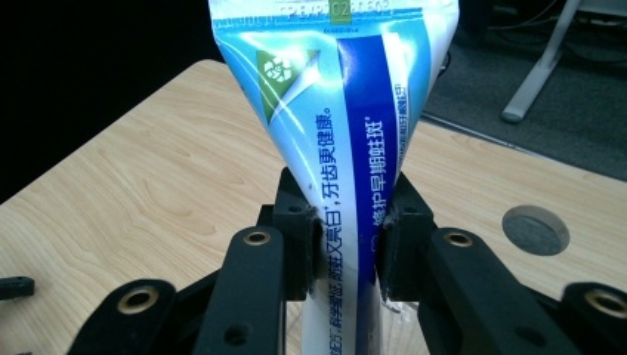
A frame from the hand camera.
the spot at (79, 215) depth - 0.381 metres
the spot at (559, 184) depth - 0.294 metres
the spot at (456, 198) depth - 0.304 metres
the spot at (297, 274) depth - 0.081 metres
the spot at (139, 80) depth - 0.606 metres
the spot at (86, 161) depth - 0.442 metres
